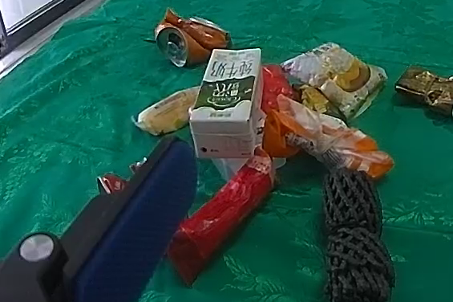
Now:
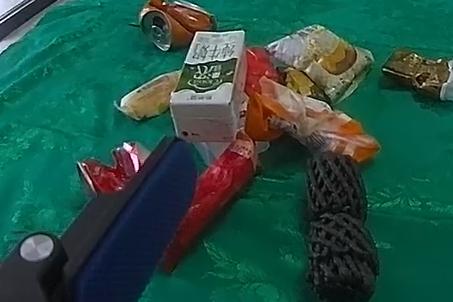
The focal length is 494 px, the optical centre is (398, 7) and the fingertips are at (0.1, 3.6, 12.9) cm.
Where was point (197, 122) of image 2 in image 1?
[216, 138]
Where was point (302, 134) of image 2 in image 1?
[319, 150]
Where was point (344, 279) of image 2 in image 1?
[361, 291]
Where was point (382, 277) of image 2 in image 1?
[397, 289]
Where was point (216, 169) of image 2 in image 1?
[235, 185]
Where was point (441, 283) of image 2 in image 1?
out of view
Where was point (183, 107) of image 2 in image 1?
[202, 124]
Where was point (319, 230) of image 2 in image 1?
[336, 244]
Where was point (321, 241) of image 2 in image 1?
[339, 255]
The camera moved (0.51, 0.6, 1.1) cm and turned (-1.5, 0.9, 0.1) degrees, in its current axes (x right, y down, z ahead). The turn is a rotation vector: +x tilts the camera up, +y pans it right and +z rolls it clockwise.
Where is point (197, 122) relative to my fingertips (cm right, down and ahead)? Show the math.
Match in image 1: (216, 138)
Lens distortion: too large to triangulate
Depth by eye ≈ 33.8 cm
Right of the camera ≈ -14.9 cm
Down from the camera ≈ 8.5 cm
From the fingertips = (right, down, depth) − fingertips = (-14.9, 8.5, 33.8) − (0.1, 3.6, 12.9) = (-15.0, 4.9, 20.9) cm
Between the fingers? no
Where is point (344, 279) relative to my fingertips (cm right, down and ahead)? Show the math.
Match in image 1: (361, 291)
Lens distortion: too large to triangulate
Depth by eye ≈ 24.4 cm
Right of the camera ≈ -3.0 cm
Down from the camera ≈ 15.1 cm
From the fingertips = (right, down, depth) − fingertips = (-3.0, 15.1, 24.4) − (0.1, 3.6, 12.9) = (-3.1, 11.5, 11.5) cm
Between the fingers? no
